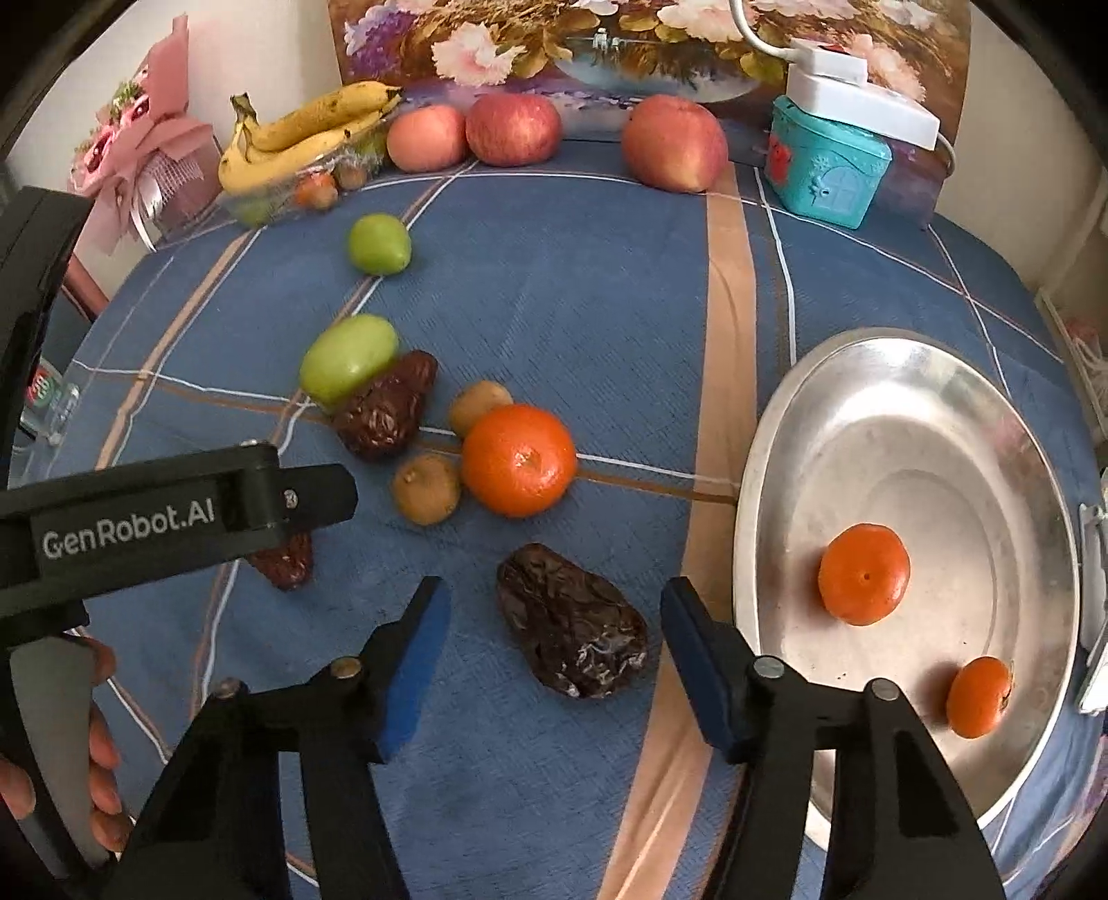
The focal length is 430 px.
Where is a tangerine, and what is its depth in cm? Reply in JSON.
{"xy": [519, 460], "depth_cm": 13.9}
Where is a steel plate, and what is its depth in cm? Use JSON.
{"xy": [784, 444], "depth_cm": 13.7}
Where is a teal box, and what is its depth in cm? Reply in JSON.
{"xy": [827, 163], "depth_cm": 18.4}
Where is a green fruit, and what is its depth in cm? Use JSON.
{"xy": [347, 355], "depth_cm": 16.5}
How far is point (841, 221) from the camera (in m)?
0.224
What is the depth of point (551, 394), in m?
0.180
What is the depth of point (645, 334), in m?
0.187
